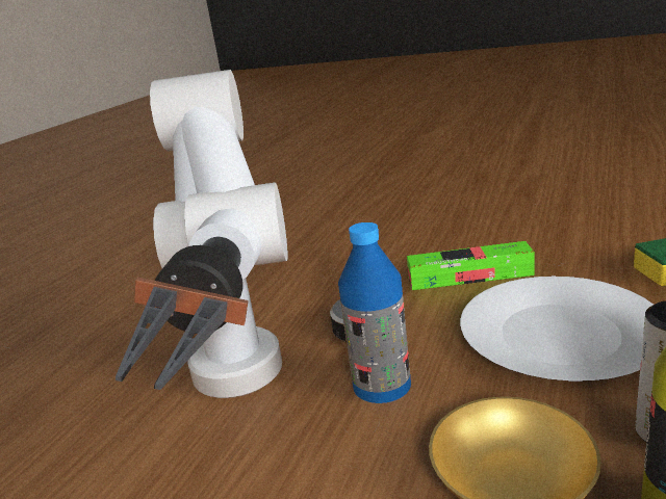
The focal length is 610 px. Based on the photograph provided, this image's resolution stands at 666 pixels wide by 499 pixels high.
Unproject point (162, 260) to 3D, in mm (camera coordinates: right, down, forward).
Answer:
(-184, 12, 655)

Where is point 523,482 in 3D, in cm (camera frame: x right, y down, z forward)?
(17.0, 20.8, 54.0)

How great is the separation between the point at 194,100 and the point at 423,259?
403 millimetres

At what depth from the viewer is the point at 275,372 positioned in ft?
2.418

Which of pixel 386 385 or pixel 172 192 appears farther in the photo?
pixel 172 192

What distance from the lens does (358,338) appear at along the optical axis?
2.118ft

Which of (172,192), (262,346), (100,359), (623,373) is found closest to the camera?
(623,373)

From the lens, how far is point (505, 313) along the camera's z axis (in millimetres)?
798

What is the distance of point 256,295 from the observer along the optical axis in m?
0.952

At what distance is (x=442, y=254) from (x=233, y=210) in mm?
401

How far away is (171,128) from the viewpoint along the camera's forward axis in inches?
28.19

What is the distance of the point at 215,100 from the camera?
2.321 feet

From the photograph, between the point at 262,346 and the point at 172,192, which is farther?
the point at 172,192

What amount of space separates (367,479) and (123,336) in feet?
1.553

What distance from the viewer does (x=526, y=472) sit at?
1.807ft

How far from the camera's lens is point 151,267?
1110 millimetres

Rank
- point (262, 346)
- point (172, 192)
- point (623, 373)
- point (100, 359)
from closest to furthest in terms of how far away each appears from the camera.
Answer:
point (623, 373)
point (262, 346)
point (100, 359)
point (172, 192)

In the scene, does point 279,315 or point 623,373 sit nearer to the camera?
point 623,373

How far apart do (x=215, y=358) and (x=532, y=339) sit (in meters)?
0.384

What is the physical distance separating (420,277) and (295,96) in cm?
193.5

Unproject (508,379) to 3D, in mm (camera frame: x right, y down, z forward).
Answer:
(197, 147, 681)

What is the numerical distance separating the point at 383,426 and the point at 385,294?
0.463 feet

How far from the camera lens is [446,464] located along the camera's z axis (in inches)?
21.83
